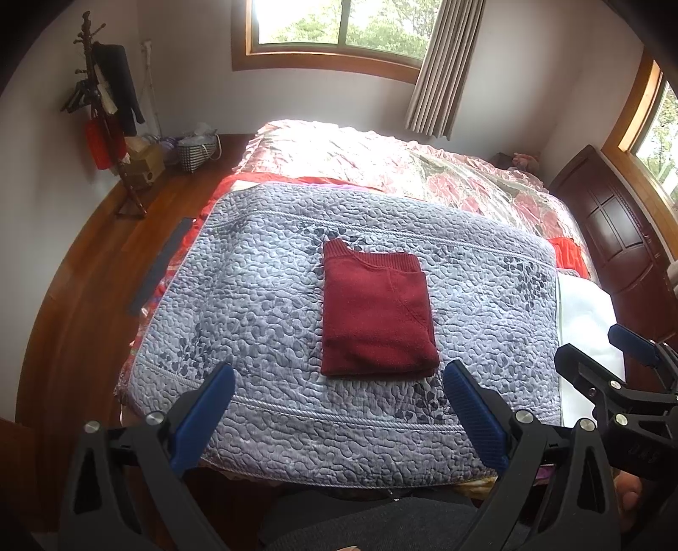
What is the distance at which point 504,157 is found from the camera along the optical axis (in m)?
1.721

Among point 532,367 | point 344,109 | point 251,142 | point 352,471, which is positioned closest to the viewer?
point 352,471

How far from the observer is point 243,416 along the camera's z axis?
44.6 cm

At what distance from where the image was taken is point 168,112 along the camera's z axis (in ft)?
5.302

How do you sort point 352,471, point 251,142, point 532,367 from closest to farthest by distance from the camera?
point 352,471 < point 532,367 < point 251,142

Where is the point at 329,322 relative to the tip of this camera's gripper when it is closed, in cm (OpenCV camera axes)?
(-2.0, 3.6, 39.0)

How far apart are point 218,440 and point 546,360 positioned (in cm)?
85.3

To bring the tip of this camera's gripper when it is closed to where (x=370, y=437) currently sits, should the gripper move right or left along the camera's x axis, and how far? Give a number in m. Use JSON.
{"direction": "right", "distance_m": 0.063}

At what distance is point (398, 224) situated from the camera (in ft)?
2.329

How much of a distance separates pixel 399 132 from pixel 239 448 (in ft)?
7.363

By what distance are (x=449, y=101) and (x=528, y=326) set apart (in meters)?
1.648

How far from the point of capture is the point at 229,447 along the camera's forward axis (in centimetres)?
41.4

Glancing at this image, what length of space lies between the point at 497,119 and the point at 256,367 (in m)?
2.375

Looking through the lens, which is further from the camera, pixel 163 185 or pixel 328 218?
pixel 163 185

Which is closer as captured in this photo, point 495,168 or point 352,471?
point 352,471

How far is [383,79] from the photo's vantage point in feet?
4.798

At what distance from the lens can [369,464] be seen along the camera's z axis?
43.5 cm

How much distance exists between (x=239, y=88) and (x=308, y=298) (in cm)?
204.9

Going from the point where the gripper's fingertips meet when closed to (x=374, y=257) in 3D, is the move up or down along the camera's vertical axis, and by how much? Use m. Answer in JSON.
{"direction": "up", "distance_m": 0.112}

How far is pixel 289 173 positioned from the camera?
3.730ft

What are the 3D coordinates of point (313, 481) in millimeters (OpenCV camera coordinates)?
(-51, 388, 416)

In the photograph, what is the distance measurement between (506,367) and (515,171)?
1603 millimetres

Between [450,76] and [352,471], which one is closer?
[352,471]

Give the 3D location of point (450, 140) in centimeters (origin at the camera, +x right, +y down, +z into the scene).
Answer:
(94.2, -123.8, 179.8)

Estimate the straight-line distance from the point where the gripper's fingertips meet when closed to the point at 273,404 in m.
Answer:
0.405

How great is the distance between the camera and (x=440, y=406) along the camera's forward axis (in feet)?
1.617

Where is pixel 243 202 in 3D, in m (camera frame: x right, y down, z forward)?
(-0.312, -0.280, 0.782)
